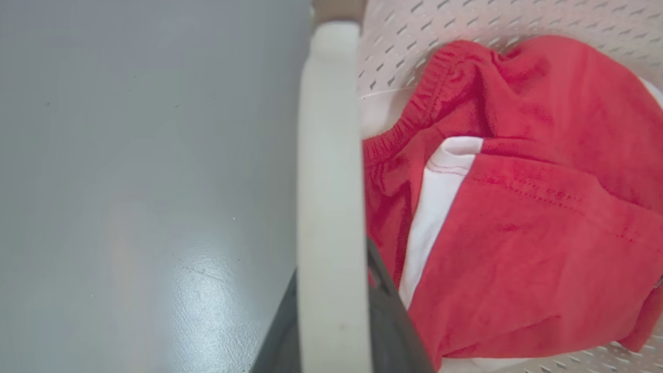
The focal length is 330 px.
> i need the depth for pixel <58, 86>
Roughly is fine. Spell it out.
three hundred twenty-nine millimetres
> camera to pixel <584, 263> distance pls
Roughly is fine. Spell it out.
one hundred seventy-four millimetres
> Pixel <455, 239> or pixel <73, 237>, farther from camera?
pixel <73, 237>
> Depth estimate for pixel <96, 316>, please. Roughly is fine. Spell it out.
three hundred one millimetres
